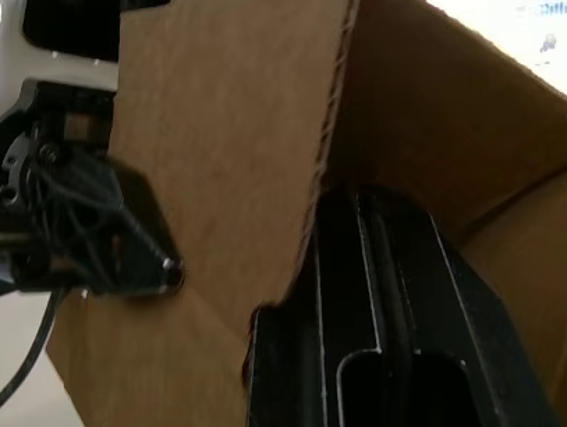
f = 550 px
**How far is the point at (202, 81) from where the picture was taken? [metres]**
0.088 m

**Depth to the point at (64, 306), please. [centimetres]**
14.9 cm

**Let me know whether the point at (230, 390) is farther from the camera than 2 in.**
yes

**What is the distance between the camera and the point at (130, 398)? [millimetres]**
107 mm

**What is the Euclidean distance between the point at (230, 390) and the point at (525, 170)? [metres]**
0.065 m

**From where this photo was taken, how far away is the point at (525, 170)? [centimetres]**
9.8 cm

